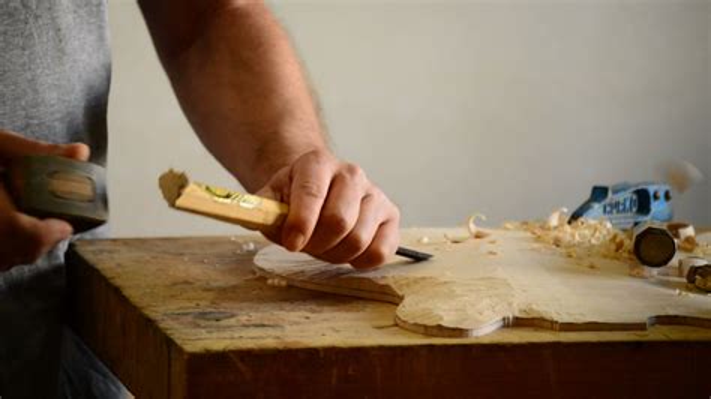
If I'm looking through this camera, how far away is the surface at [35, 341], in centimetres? around 179.6 cm
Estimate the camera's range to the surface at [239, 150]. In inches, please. around 75.9 in
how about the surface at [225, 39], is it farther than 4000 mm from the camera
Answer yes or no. no
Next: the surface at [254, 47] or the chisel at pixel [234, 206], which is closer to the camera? the chisel at pixel [234, 206]
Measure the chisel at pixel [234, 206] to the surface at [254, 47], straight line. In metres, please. around 0.529 m
